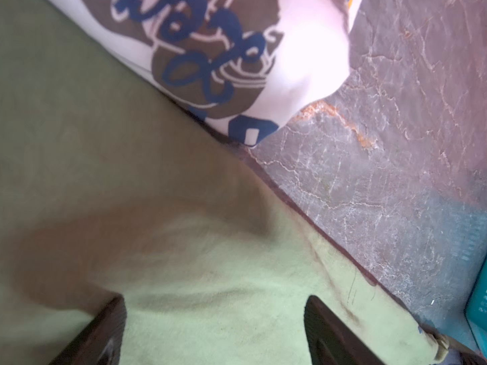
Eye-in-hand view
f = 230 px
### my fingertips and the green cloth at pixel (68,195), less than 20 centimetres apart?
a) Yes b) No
a

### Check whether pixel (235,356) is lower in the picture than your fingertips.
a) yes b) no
a

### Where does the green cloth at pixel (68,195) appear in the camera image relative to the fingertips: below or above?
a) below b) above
b

